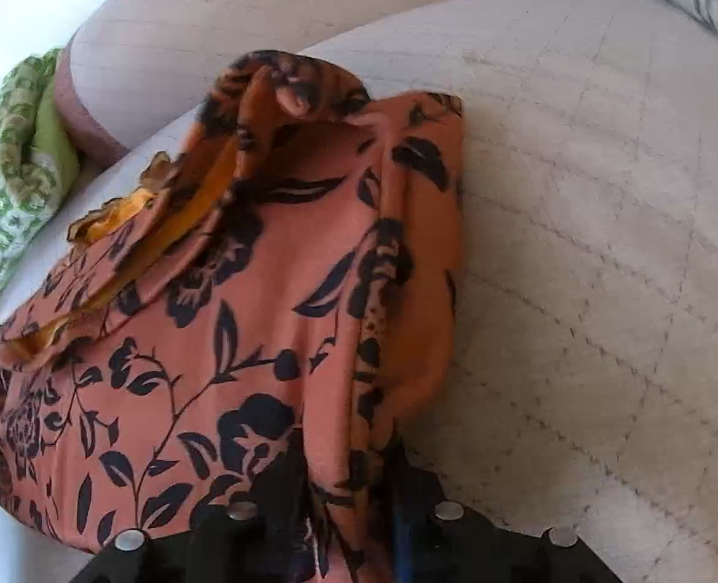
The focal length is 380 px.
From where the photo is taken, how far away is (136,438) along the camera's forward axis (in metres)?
0.145

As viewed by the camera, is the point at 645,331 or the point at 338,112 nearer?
the point at 645,331

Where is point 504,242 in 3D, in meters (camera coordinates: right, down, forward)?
(0.062, -0.022, 0.152)

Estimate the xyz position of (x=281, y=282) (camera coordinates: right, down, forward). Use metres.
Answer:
(-0.029, -0.004, 0.140)

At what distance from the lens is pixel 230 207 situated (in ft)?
0.530

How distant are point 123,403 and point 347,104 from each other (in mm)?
177

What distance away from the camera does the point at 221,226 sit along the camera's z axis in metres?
0.163

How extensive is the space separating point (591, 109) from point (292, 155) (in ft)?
0.552

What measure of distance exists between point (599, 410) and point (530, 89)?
187 millimetres

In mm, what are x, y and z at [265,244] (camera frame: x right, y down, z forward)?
(-38, -20, 151)

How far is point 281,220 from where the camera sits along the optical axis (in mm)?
152

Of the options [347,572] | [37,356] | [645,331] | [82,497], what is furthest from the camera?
[37,356]

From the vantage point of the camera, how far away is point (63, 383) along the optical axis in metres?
0.184

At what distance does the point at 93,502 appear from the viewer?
138mm

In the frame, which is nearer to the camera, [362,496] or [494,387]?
[362,496]

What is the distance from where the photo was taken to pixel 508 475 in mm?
110

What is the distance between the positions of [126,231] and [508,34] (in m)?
0.301

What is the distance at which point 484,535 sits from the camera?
0.063 meters

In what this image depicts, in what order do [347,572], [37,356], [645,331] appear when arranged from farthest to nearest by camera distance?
[37,356]
[645,331]
[347,572]

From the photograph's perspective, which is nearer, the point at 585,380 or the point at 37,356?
the point at 585,380

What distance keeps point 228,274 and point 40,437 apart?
0.655 ft

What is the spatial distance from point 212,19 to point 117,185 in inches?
9.08

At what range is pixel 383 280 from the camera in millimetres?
107
